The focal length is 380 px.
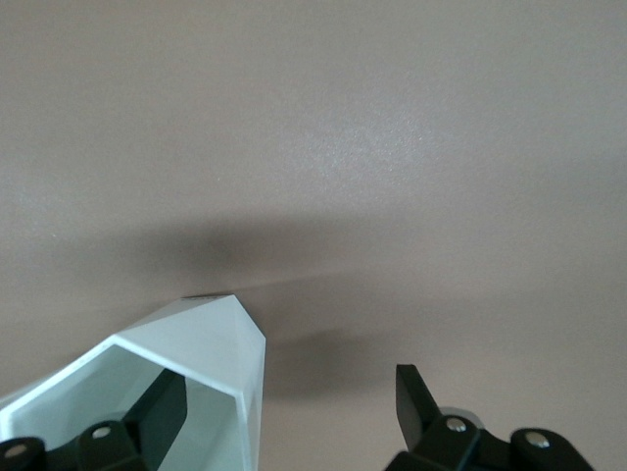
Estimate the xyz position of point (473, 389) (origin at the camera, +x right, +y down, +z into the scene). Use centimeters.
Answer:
(9.1, 8.7, 21.6)

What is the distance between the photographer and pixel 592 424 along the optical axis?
0.719 ft

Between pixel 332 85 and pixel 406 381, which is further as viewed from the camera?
pixel 332 85

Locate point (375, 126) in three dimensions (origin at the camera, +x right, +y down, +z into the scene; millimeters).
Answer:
(31, -58, 200)

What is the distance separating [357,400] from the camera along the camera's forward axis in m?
0.216

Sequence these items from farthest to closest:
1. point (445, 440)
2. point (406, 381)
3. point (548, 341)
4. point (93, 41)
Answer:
point (548, 341), point (93, 41), point (406, 381), point (445, 440)

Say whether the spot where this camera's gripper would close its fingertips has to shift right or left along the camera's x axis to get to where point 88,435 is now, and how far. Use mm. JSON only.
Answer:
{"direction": "left", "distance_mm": 52}

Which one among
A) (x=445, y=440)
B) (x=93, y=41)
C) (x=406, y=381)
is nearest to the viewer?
(x=445, y=440)

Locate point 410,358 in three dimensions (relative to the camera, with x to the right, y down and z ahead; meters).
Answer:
(0.054, 0.069, 0.214)

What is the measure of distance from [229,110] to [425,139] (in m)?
0.104

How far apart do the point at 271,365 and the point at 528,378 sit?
0.483 feet

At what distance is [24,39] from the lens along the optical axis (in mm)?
192

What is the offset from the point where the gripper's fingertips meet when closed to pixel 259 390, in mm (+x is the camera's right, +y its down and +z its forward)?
(-18, 18, 29)

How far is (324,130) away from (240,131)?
0.044 meters

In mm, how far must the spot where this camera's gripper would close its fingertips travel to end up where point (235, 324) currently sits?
43

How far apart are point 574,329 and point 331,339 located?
0.452ft

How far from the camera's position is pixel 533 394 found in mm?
217

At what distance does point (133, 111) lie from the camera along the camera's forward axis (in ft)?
0.646

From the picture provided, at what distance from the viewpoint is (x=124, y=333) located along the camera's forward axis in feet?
0.471

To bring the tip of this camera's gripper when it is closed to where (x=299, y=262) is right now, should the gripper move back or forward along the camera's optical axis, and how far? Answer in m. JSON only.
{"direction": "forward", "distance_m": 0.043}

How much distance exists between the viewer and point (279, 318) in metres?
0.211

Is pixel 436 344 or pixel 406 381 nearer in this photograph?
pixel 406 381

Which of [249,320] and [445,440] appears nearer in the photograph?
[445,440]

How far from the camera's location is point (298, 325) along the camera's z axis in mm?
211

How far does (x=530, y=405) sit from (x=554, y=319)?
53 millimetres

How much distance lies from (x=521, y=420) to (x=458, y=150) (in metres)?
0.160

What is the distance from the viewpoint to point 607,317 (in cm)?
21.2
